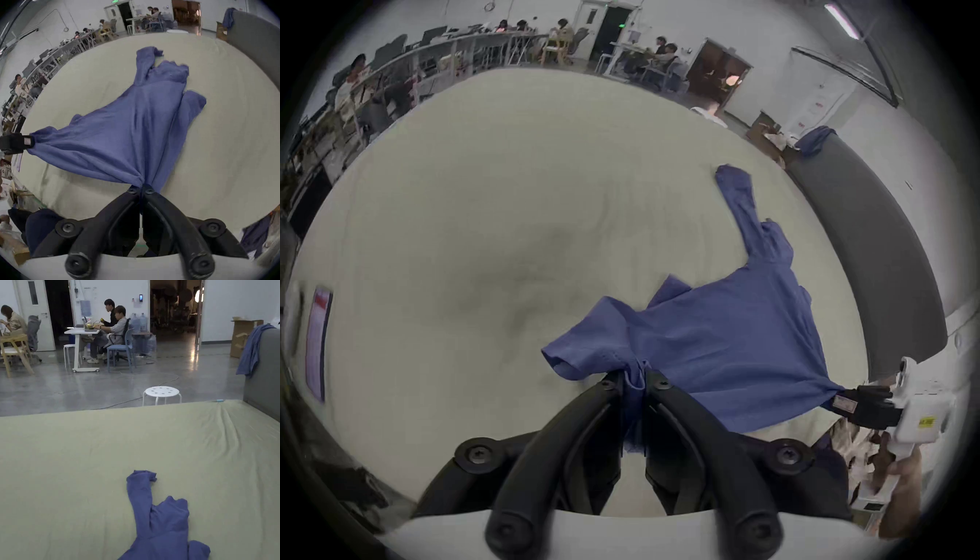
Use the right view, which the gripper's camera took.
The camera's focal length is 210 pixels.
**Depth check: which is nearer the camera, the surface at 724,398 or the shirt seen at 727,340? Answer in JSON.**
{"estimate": "surface at 724,398"}

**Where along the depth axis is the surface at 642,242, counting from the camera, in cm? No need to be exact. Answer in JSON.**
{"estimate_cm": 27}

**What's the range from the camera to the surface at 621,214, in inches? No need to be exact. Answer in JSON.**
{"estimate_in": 11}

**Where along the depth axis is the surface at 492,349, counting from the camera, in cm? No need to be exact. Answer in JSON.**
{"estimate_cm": 16}

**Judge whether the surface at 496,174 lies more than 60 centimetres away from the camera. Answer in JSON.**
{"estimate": false}

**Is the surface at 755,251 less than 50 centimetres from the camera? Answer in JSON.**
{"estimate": true}

